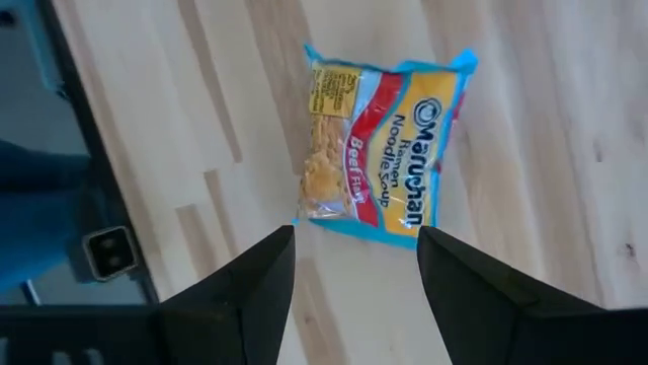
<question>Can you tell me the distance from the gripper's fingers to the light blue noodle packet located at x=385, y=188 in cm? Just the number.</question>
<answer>13.0</answer>
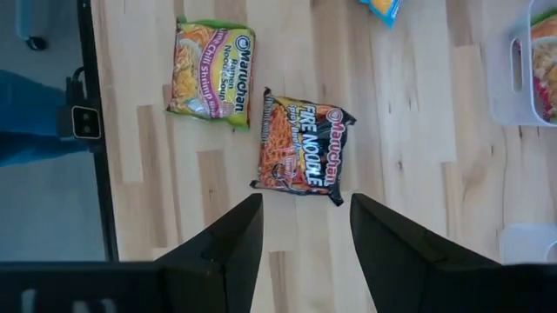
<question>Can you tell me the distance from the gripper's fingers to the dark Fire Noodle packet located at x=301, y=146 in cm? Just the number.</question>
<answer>23.3</answer>
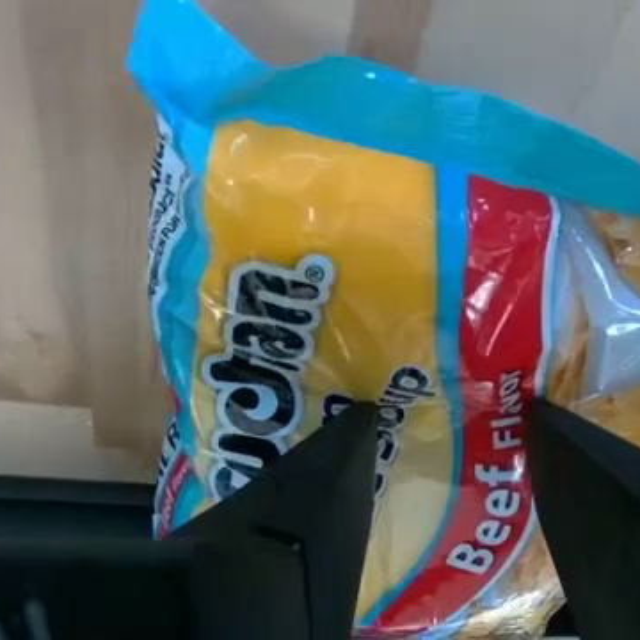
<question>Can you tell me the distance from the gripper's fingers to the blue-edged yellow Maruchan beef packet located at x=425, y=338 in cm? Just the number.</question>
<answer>2.7</answer>
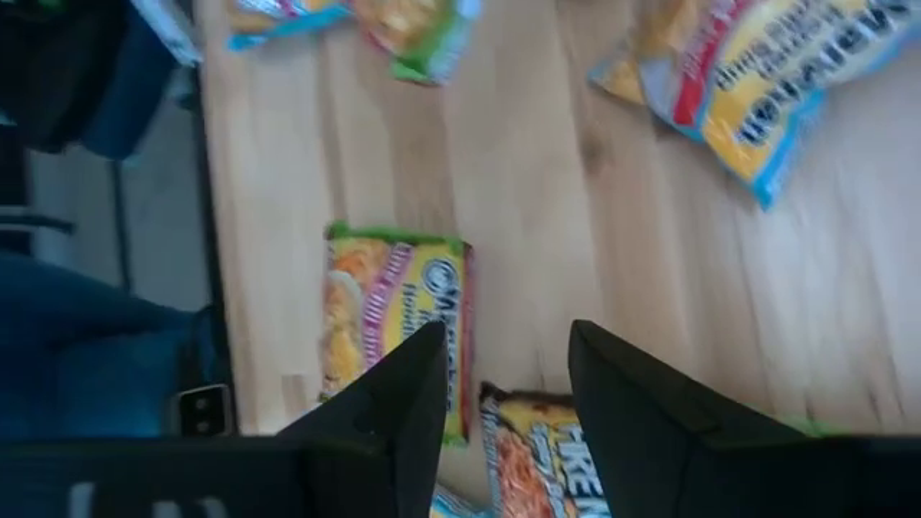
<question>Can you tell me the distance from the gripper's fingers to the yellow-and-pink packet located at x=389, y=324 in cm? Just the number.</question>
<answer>19.7</answer>
